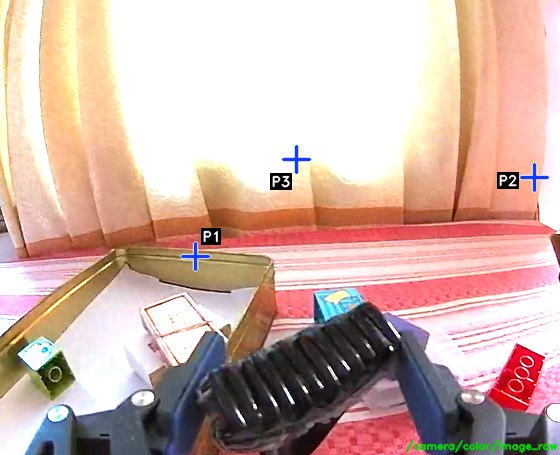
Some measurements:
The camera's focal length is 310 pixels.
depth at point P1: 31 cm.
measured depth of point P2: 48 cm.
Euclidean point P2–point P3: 50 cm.
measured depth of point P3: 44 cm.
